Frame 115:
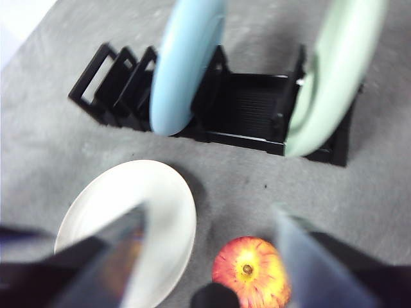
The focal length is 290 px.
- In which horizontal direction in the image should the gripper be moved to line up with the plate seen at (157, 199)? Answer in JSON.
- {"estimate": "left"}
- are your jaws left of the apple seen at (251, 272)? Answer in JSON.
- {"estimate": true}
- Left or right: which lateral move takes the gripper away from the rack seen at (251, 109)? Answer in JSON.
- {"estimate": "left"}
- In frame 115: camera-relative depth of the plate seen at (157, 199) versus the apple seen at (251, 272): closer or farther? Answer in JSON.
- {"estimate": "farther"}
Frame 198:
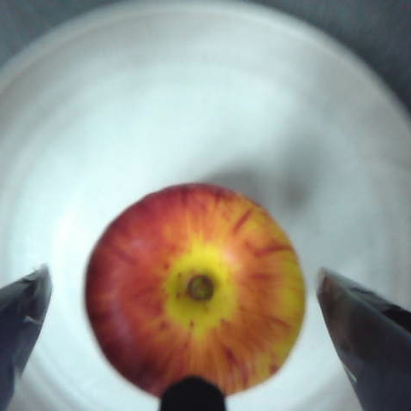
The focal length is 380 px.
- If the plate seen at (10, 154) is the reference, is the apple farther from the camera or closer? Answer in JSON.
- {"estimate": "closer"}
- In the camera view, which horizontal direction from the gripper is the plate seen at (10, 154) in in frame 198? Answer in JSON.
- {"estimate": "left"}
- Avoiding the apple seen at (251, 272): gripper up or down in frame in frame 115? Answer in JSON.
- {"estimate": "up"}
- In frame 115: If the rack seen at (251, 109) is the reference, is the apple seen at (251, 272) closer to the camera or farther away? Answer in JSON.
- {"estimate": "closer"}
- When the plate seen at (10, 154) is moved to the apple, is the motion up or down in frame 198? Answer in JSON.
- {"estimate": "down"}
